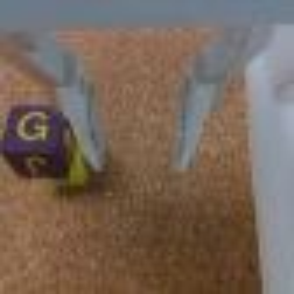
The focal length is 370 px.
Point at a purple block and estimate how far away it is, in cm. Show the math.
Pixel: (33, 145)
Opposite edges: (36, 106), (36, 176)
Span in pixels = 176 − 106 = 70 px
Physical span ≈ 4.5 cm
Depth = focal length × physical span / span in pixels = 370 × 4.5 / 70 = 23.8 cm
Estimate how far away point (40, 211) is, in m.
0.27
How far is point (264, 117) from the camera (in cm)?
19.8
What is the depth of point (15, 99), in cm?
33.1
